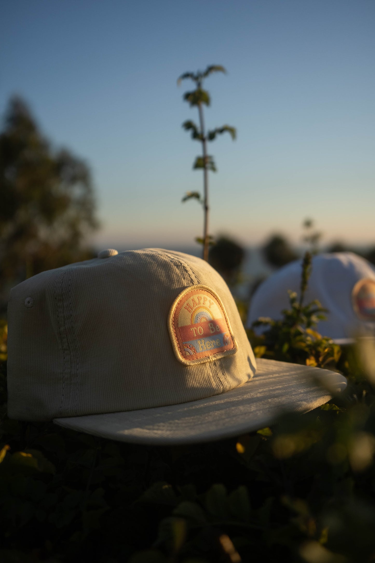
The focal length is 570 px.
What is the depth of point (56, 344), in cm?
39.2
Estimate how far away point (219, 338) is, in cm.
41.4
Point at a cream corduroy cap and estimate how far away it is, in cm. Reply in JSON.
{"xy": [145, 353], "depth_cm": 38.5}
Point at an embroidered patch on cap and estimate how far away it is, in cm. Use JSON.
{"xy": [199, 326], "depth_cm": 40.4}
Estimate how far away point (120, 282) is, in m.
0.397
